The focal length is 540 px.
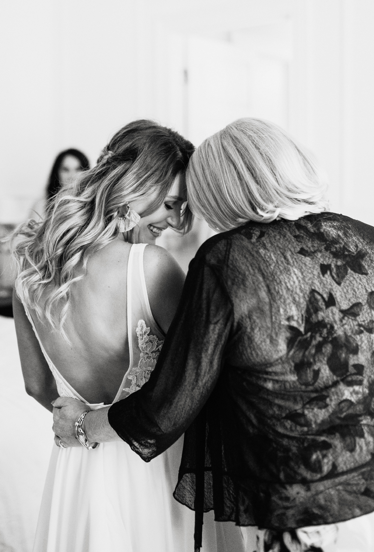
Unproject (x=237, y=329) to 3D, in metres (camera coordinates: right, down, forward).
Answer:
(0.09, 0.10, 1.00)

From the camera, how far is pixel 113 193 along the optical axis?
1323 millimetres

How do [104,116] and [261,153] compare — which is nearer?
[261,153]

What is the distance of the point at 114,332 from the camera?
1259mm

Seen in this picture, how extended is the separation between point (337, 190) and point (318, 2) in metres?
1.25

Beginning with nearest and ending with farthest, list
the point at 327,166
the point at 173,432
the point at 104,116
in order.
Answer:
1. the point at 173,432
2. the point at 327,166
3. the point at 104,116

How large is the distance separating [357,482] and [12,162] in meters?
3.56

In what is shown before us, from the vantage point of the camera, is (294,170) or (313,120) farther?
(313,120)

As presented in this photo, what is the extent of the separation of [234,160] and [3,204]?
121 inches

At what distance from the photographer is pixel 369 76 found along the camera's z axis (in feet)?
11.4

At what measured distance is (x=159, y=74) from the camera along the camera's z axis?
4.07m

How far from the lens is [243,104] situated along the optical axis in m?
4.08

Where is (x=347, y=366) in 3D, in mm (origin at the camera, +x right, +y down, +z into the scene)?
(300, 170, 1006)

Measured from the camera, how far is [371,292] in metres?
1.05

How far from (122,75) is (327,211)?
3.44m

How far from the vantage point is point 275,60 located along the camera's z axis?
4336mm

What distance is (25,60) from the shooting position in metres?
4.03

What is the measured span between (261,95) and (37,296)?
3.27 metres

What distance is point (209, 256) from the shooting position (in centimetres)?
102

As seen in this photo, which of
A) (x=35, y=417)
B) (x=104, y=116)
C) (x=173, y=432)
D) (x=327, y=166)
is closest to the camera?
(x=173, y=432)

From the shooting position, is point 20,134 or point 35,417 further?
point 20,134

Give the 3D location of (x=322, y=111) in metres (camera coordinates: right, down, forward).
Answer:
(0.91, -1.10, 3.61)

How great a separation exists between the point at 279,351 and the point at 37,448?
1576 mm
